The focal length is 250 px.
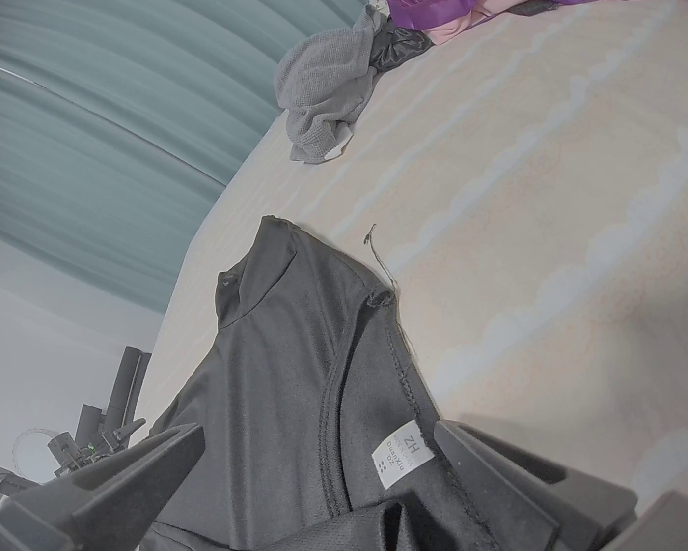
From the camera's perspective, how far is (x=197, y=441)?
0.07 meters

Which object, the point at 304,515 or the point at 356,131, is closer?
the point at 304,515

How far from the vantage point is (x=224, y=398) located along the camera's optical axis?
0.23 m

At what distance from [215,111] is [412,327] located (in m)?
1.61

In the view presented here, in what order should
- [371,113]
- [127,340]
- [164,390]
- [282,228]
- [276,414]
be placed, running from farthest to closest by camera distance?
[127,340] > [164,390] > [371,113] > [282,228] > [276,414]

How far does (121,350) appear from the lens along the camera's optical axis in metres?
1.73

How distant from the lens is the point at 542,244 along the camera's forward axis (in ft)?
0.34

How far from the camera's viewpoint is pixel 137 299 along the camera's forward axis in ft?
6.68

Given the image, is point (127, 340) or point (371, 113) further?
point (127, 340)

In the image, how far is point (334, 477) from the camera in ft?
0.37

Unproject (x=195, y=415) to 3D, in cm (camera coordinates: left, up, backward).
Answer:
(19.7, -18.6, -27.3)

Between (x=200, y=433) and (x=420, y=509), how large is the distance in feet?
0.32

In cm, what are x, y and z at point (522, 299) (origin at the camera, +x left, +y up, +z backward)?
(-8.0, -0.9, -10.1)

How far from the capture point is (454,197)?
154 mm

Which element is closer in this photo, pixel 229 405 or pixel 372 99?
pixel 229 405

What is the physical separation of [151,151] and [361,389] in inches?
71.78

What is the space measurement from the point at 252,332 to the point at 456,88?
0.32 m

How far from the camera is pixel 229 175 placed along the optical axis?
1.49 m

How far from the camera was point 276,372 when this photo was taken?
7.70 inches

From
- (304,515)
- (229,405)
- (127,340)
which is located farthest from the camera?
(127,340)

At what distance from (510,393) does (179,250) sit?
2209 millimetres

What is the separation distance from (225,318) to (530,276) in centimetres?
32.9

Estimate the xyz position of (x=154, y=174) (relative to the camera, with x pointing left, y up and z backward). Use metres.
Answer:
(1.206, 0.695, -1.336)
